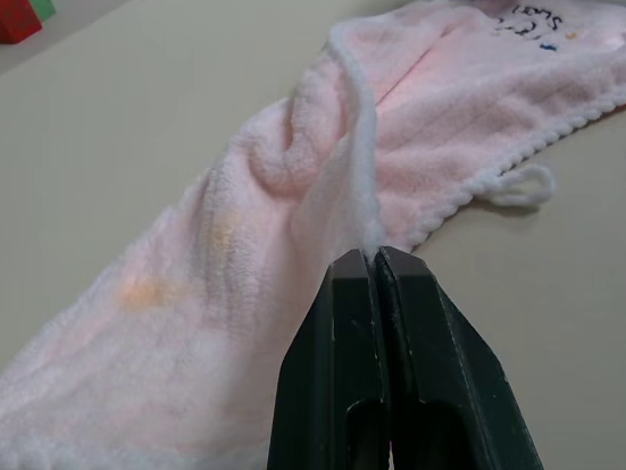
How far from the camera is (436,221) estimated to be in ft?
0.618

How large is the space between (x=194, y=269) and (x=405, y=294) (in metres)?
0.116

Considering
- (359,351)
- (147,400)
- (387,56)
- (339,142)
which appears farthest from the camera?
(387,56)

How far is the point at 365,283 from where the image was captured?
0.249 ft

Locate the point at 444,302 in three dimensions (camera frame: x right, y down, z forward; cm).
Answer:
(2.1, 1.1, 7.2)

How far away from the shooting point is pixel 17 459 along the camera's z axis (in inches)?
4.72

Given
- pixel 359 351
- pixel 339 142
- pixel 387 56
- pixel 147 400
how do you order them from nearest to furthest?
pixel 359 351, pixel 147 400, pixel 339 142, pixel 387 56

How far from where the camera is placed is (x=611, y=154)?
21.2 cm

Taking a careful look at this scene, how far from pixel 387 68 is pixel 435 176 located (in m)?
0.091

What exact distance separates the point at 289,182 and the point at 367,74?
0.328 ft

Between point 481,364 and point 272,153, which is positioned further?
point 272,153

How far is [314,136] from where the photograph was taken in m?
0.191

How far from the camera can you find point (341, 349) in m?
0.064

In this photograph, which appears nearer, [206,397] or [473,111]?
[206,397]

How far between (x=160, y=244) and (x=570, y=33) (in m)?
0.301

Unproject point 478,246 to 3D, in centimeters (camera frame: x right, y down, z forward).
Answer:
(6.8, 0.5, 18.1)

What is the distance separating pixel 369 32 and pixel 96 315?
228 mm

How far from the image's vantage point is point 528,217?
0.620 feet

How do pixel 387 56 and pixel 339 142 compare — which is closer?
pixel 339 142

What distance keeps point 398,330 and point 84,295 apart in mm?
153

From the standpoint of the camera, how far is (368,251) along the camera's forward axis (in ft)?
0.337

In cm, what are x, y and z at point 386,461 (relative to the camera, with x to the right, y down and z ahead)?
(1.0, 3.2, 6.2)

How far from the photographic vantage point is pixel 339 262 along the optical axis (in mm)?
85
